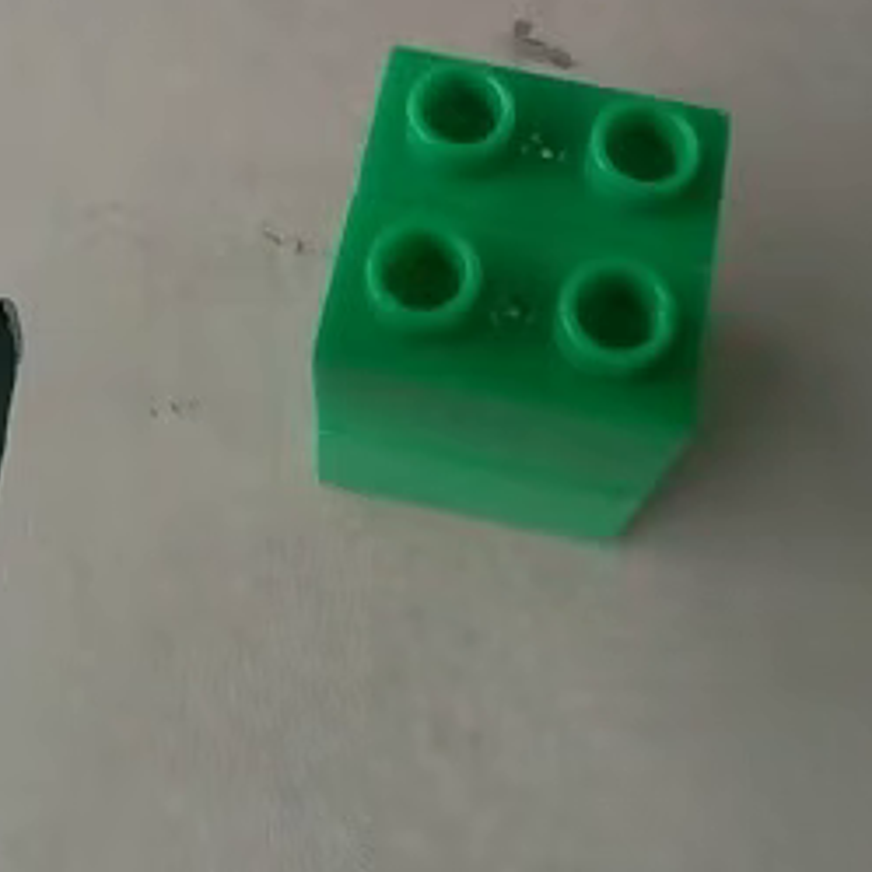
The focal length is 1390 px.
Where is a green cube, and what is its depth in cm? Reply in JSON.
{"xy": [520, 288], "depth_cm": 11.2}
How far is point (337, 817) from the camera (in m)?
0.127
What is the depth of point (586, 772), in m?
0.128
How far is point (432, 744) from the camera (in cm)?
12.9
